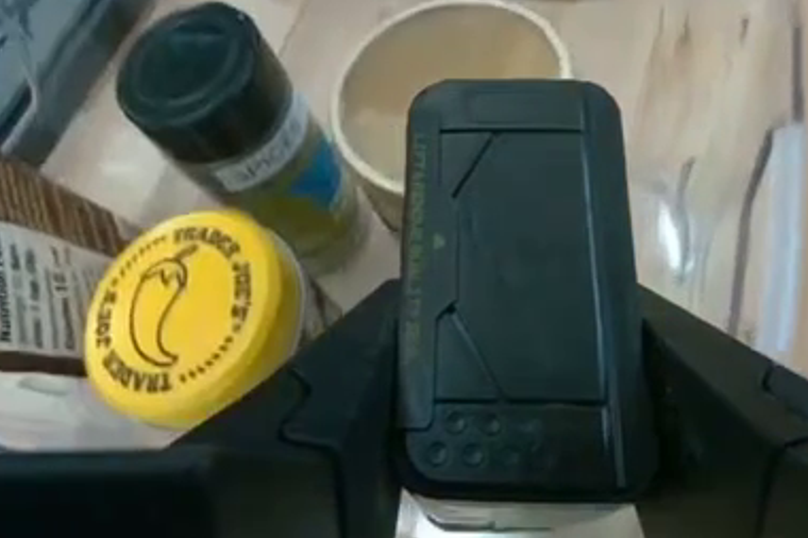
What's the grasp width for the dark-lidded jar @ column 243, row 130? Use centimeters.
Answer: 3.9
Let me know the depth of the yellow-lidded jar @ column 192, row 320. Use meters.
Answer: 0.148
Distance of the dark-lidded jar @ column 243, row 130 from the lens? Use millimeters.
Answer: 197
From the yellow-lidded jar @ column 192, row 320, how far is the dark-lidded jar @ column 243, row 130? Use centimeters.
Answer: 6.7
